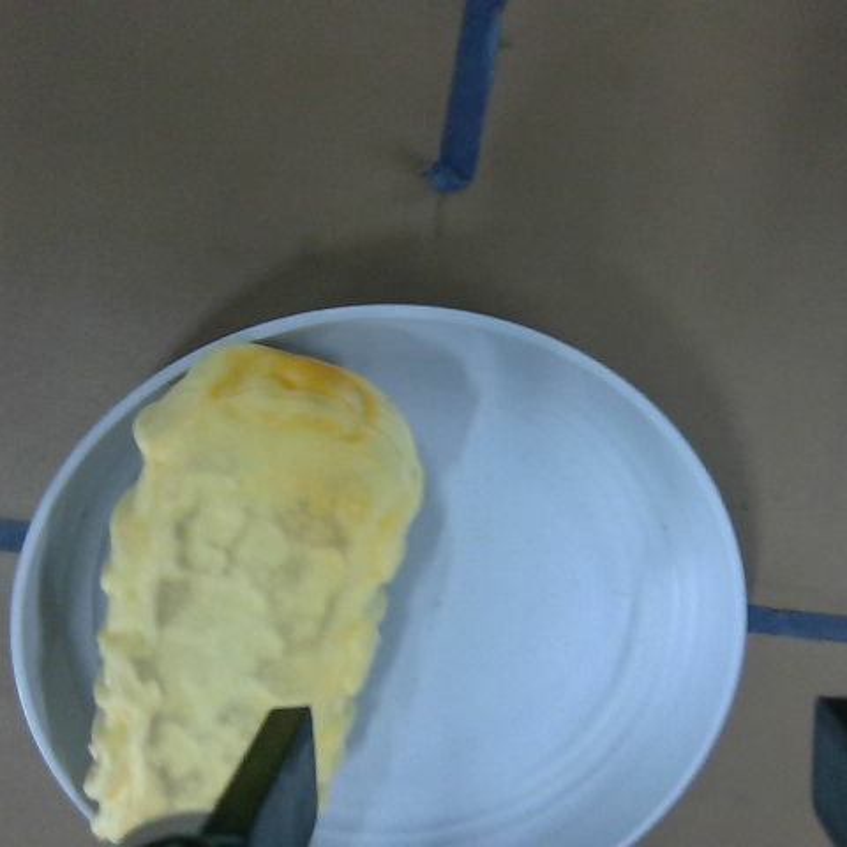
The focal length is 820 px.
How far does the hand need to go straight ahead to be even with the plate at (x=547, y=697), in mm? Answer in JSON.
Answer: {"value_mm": 96}
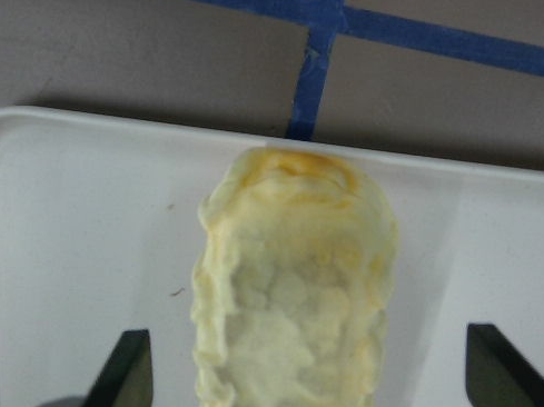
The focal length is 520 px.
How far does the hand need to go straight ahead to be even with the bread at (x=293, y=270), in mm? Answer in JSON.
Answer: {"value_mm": 7}
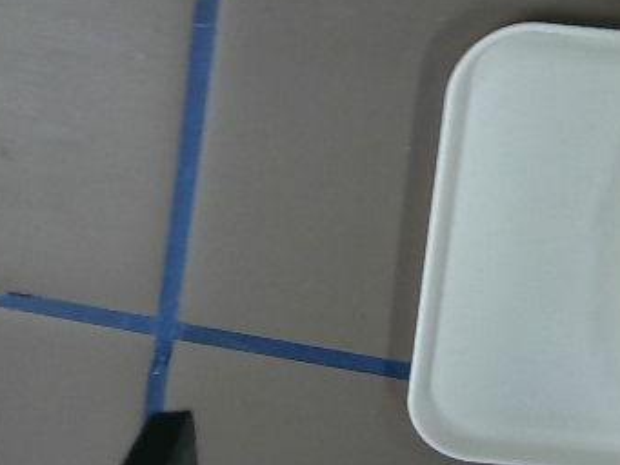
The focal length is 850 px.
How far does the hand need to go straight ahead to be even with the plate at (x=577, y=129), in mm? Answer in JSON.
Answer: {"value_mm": 210}
